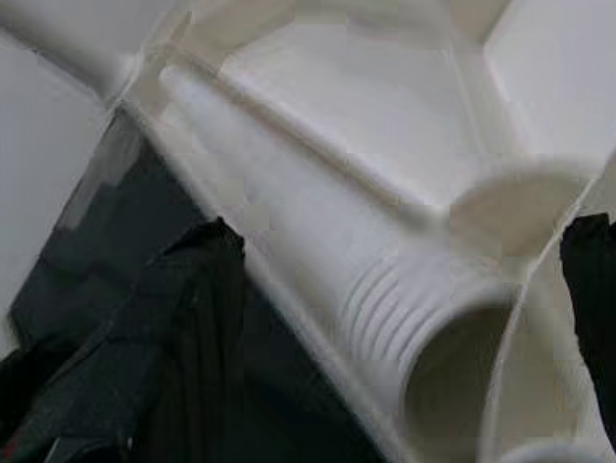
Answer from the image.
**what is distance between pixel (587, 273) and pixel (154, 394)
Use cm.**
6.1

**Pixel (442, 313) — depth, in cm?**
14.0

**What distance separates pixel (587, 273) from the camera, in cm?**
9.1

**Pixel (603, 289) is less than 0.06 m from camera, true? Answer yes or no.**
No

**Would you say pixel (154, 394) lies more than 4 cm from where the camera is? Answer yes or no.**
Yes

